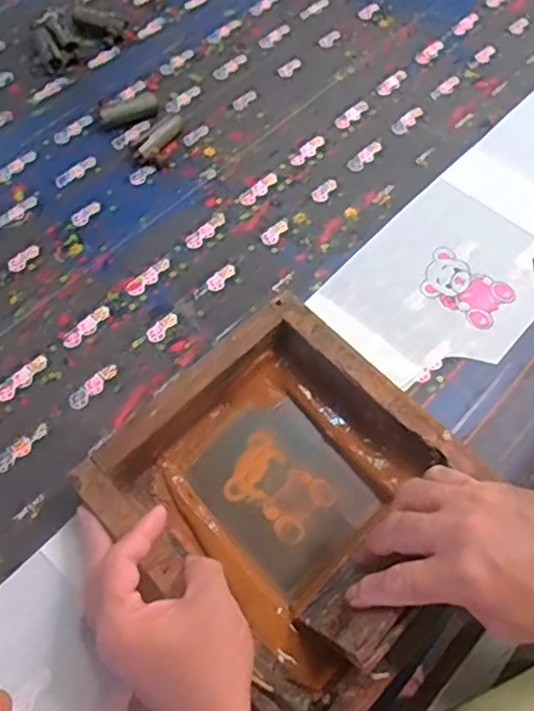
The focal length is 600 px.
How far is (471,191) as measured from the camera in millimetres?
639

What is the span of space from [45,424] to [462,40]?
681 millimetres

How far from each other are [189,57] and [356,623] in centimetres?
66.0

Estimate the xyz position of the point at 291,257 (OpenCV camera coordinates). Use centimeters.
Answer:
(2.4, -9.6, 59.5)

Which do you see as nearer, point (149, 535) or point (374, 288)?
point (149, 535)

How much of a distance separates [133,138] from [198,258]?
0.181 m

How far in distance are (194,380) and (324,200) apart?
0.264 metres

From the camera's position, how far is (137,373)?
532mm

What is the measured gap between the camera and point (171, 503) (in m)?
0.475

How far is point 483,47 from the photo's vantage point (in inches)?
29.98

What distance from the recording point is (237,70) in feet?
2.398

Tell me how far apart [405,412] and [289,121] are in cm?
38.6

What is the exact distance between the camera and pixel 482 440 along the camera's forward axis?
515mm

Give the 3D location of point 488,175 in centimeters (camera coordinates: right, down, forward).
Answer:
(24.1, -19.4, 65.3)

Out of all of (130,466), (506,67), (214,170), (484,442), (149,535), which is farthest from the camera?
(506,67)

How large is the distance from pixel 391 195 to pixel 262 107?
18.7cm

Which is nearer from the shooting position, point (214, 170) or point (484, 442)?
point (484, 442)

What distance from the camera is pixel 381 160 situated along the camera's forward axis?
2.178 ft

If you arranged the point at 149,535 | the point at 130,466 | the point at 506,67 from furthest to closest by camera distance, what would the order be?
the point at 506,67 → the point at 130,466 → the point at 149,535

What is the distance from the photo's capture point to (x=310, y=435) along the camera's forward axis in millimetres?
503

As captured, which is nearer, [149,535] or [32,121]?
[149,535]

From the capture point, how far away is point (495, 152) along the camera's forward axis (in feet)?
2.215

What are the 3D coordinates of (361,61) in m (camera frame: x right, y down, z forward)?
(0.115, -0.357, 0.742)
